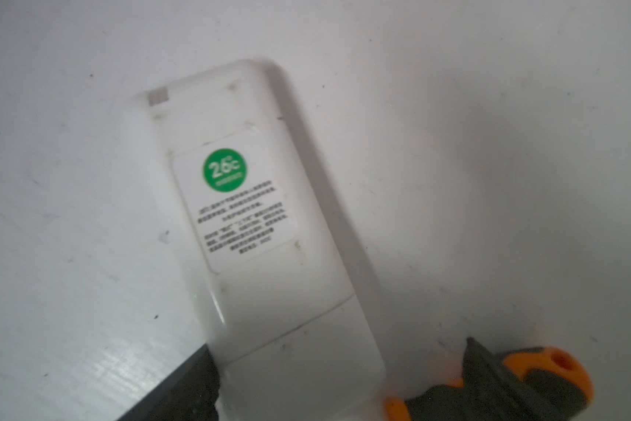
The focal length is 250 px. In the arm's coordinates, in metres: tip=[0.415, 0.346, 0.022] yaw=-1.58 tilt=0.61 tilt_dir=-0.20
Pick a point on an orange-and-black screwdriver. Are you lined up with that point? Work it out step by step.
Orange-and-black screwdriver: at (546, 373)
Spot straight below the gripper: (340, 353)
Gap right in the picture: about 0.077 m
Gap up in the picture: about -0.006 m
Picture right, in the arm's axes = (cos(yaw), sin(yaw)) = (cos(-1.58), sin(-1.58)) = (-0.009, -1.000)
Picture up, in the arm's axes = (-sin(yaw), cos(yaw)) = (1.000, -0.009)
Move = gap right * picture right + gap up * picture up = 0.077 * (-0.009, -1.000) + (-0.006) * (1.000, -0.009) = (-0.007, -0.077) m
Target = tip + move = (0.415, 0.346) + (-0.007, -0.077) = (0.408, 0.269) m
Distance to move = sqrt((-0.007)^2 + (-0.077)^2) = 0.077 m
Lined up (within 0.02 m)? 0.077 >= 0.02, so no
